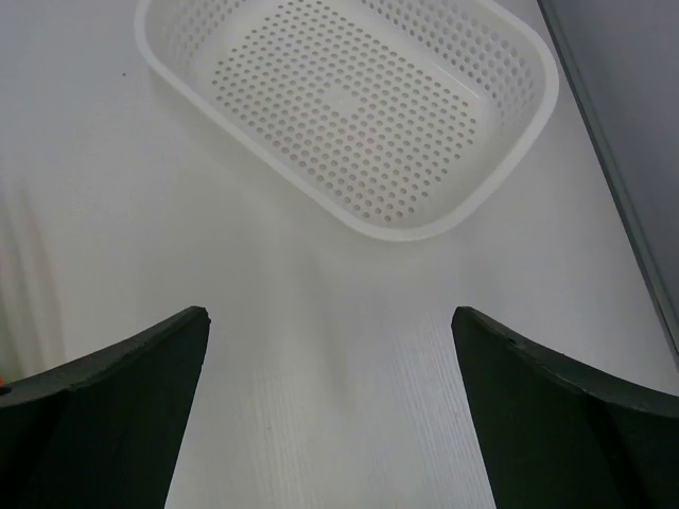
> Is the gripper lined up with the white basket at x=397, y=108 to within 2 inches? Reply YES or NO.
NO
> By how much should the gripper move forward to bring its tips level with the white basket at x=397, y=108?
The white basket at x=397, y=108: 31.5 centimeters.
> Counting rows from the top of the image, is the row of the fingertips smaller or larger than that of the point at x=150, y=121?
The row number is larger for the fingertips.
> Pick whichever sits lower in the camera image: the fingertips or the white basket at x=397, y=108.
The fingertips are lower in the camera image.
